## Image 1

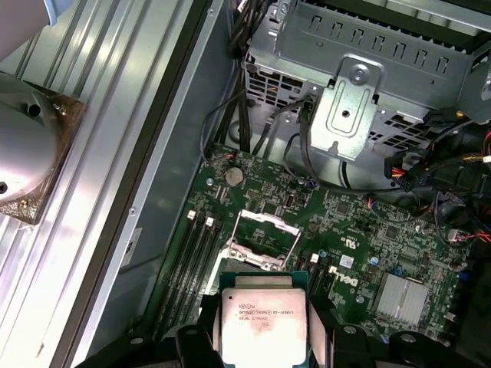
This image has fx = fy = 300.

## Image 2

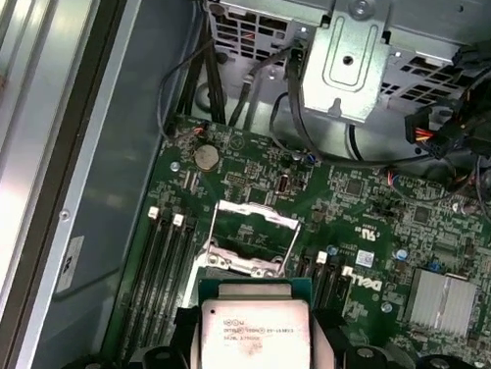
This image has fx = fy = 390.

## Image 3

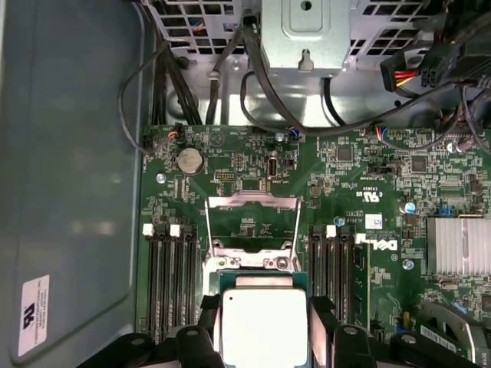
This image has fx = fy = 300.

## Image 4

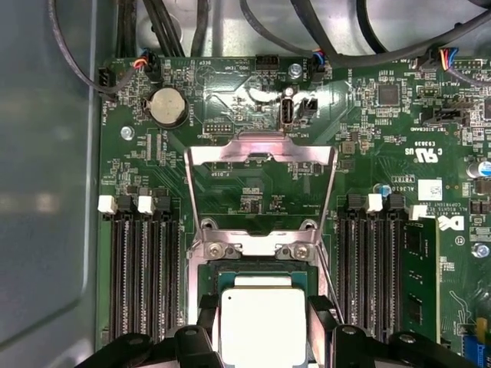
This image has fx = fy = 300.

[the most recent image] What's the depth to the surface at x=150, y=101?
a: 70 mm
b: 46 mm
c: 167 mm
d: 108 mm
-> c
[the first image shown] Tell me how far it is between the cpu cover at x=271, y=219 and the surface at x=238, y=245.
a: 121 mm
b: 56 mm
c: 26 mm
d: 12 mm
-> b
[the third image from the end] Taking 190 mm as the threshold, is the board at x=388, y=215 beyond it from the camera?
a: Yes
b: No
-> a
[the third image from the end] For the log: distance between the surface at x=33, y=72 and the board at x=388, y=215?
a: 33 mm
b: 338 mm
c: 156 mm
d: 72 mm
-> b
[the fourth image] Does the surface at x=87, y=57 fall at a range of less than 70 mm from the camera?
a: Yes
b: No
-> b
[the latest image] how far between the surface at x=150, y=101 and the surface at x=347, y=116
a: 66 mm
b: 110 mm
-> b
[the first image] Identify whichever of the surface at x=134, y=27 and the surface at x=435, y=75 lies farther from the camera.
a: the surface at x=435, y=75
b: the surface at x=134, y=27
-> b
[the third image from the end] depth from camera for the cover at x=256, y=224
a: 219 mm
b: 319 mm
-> b
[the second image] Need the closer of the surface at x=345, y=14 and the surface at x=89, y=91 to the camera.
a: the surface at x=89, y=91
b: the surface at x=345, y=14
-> a
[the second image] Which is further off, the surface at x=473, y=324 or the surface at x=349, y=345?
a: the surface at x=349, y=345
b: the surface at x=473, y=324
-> b
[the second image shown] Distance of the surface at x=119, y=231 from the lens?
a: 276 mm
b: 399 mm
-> a
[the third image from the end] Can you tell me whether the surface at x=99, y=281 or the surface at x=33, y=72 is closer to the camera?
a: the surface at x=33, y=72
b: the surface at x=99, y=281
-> b
